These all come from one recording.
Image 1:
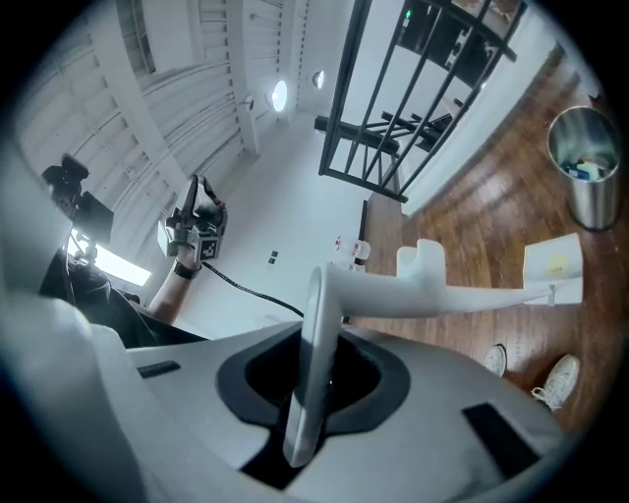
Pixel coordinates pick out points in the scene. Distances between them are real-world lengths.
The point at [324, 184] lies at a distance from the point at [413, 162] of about 1.79 m.
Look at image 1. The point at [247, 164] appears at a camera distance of 2.81 m.
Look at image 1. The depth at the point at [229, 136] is 2.22 m.
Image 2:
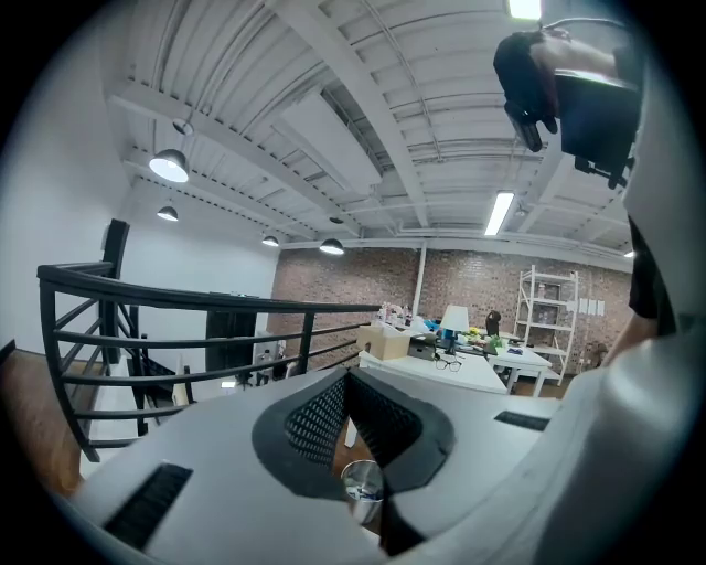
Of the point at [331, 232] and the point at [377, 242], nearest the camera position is the point at [377, 242].
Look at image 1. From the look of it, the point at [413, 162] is 1.40 m from the camera.
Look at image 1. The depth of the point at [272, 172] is 2.81 m.
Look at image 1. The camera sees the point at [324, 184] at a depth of 2.88 m.
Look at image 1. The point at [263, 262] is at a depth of 2.21 m.
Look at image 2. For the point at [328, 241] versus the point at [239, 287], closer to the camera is the point at [328, 241].
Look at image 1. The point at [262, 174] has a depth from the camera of 2.76 m.
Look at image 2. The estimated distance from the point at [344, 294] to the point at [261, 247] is 3.69 m.
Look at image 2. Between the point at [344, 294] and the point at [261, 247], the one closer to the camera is the point at [344, 294].
